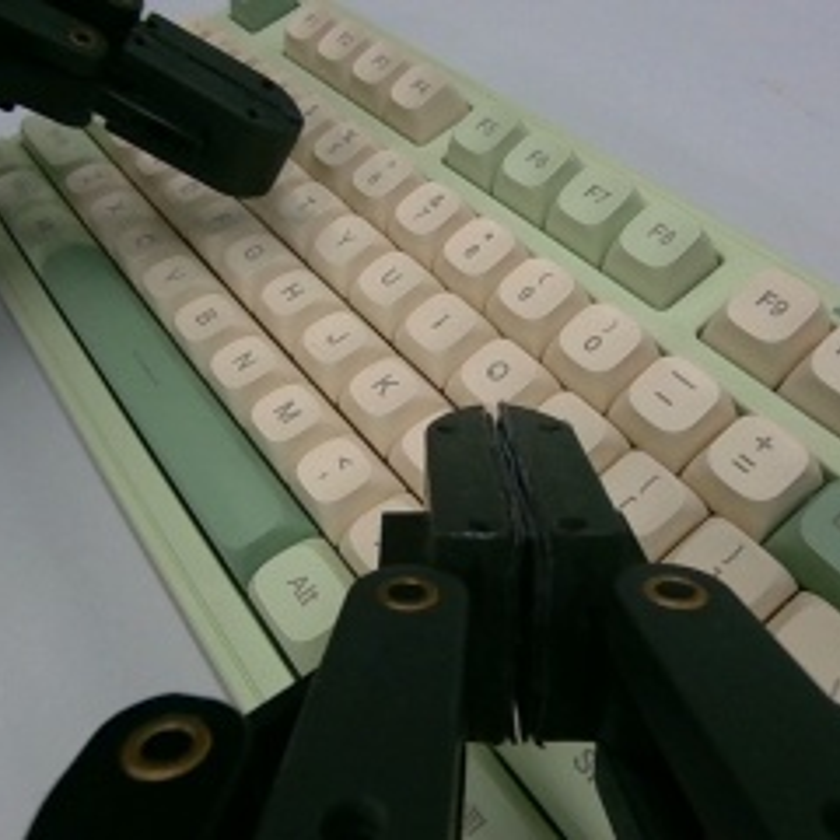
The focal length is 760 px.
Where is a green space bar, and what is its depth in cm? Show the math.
Position in the image: (253, 519)
Edge pixels: (137, 428), (202, 381)
Size in the image = √((202 − 137)² + (428 − 381)²) = 80 px
Actual size ≈ 1.7 cm
Distance = focal length × actual size ÷ size in the image = 760 × 1.7 ÷ 80 = 16.1 cm
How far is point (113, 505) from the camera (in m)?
0.188
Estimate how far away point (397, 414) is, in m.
0.154
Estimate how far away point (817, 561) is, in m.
0.120
